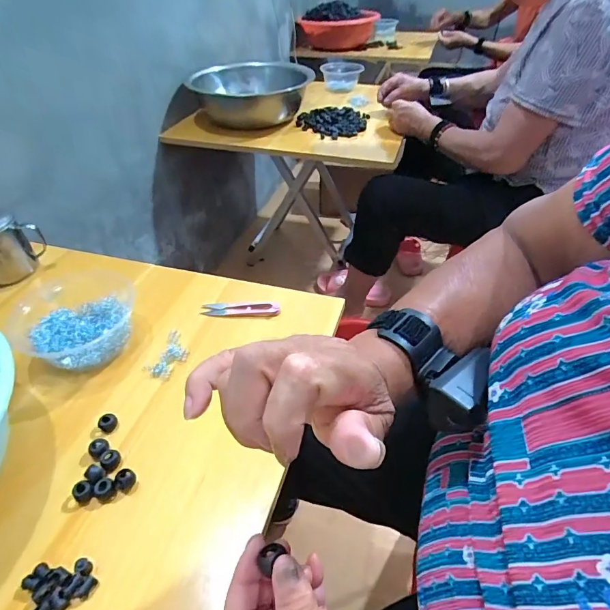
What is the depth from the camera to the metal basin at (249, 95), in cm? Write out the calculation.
Edges: (185, 82), (311, 82)
Physical size across the view ~ 33.3 cm
Apparent size = 311 - 185 = 126 px
Focal length ~ 400 px
Depth = focal length * physical size / apparent size = 400 * 33.3 / 126 = 105.7 cm
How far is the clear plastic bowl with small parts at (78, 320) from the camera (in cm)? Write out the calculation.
Edges: (8, 321), (132, 321)
Physical size across the view ~ 15.1 cm
Apparent size = 132 - 8 = 124 px
Depth = focal length * physical size / apparent size = 400 * 15.1 / 124 = 48.7 cm
